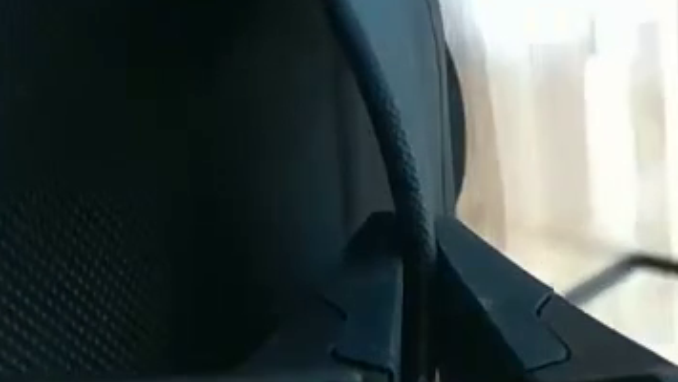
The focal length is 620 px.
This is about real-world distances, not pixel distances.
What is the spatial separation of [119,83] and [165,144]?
19 mm

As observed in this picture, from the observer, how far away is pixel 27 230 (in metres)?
0.14

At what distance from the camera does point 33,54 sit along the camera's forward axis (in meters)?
0.14

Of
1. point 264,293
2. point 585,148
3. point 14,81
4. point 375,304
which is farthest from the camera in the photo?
point 585,148

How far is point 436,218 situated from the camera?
0.10m

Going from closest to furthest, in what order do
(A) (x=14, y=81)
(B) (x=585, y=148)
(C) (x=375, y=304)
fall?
(C) (x=375, y=304) → (A) (x=14, y=81) → (B) (x=585, y=148)

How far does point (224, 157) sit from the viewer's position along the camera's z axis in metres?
0.16

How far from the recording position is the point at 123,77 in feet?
0.48

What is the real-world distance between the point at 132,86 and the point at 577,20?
0.26 metres

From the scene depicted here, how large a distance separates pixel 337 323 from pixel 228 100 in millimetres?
100

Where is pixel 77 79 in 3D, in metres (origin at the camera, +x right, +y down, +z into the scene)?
(-0.060, -0.026, 0.143)

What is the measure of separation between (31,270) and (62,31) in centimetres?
5.4

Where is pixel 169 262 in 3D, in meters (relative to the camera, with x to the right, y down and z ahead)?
(-0.043, 0.018, 0.161)

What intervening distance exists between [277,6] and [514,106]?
18.9 cm

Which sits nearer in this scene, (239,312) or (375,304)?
(375,304)

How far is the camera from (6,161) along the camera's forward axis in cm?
13.7

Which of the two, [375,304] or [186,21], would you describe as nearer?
[375,304]

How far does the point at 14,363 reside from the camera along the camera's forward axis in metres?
0.14

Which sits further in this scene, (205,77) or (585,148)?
(585,148)

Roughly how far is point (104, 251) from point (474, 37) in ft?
0.64

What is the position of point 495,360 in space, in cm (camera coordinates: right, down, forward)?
(1.7, 1.8, 6.9)

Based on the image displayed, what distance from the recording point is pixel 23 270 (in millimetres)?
142

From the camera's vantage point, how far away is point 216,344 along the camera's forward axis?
16.8cm
